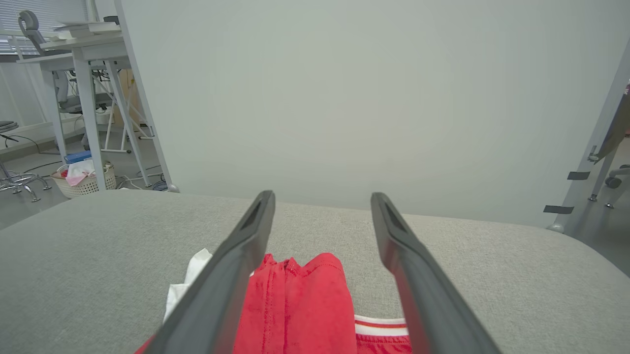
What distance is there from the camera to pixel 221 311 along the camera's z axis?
6.0 cm

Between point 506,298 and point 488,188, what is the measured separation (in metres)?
0.405

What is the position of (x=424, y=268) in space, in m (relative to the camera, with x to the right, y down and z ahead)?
(0.032, 0.027, 0.070)

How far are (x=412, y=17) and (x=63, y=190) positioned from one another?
1.859 m

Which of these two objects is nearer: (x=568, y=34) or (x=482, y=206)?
(x=568, y=34)

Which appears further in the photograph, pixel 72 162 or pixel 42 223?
pixel 72 162

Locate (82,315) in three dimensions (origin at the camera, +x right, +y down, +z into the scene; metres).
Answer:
(-0.257, 0.155, 0.256)

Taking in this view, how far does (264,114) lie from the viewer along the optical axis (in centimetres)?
66.1

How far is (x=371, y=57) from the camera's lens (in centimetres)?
53.5

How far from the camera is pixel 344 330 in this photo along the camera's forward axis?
0.674 ft

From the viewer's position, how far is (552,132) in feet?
1.651

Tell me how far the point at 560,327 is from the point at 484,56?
0.481m

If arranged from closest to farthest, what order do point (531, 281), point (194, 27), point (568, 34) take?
point (531, 281), point (568, 34), point (194, 27)

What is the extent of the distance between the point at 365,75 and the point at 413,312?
568 millimetres

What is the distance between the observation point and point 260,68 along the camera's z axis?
61.1 cm

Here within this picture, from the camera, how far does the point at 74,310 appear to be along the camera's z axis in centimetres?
26.3

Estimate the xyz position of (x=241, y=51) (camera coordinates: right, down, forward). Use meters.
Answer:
(-0.181, -0.319, 0.604)

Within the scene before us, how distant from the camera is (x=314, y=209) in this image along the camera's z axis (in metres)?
0.473

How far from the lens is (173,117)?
747mm

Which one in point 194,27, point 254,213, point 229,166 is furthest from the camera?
point 229,166

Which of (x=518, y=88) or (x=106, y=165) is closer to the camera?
(x=518, y=88)

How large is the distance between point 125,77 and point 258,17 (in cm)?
248.9

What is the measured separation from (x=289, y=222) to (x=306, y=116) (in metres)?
0.324
